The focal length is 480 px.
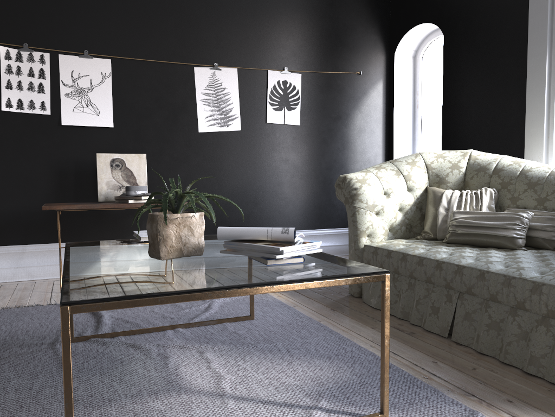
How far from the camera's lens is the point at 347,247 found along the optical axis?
226 inches

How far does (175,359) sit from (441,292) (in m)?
1.55

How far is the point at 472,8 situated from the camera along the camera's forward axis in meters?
4.64

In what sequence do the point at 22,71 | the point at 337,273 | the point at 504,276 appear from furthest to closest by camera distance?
the point at 22,71 → the point at 504,276 → the point at 337,273

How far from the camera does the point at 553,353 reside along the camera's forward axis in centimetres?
212

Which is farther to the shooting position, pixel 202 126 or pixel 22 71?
pixel 202 126

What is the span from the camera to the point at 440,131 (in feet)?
18.3

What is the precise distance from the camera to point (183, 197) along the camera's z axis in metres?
1.99

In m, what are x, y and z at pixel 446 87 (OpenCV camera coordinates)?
(1.76, -1.36, 4.99)

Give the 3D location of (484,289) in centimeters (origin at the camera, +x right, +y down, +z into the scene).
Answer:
(108, 37, 250)

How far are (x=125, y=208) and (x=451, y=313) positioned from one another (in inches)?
107

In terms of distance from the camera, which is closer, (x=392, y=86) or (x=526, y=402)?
(x=526, y=402)

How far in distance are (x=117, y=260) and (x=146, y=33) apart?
11.2 feet

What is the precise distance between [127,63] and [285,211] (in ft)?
7.34

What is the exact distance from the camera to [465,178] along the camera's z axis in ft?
12.4

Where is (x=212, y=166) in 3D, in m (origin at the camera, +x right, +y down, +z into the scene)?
(-0.69, -0.54, 5.07)

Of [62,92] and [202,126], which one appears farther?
[202,126]

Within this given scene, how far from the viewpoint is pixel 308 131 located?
5.48 meters

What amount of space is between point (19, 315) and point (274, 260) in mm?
2244

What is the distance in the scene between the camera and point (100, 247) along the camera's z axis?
7.97ft

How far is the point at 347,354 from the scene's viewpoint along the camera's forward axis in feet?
8.07

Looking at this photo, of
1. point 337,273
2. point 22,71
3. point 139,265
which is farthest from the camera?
point 22,71

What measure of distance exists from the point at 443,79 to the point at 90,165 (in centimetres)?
368
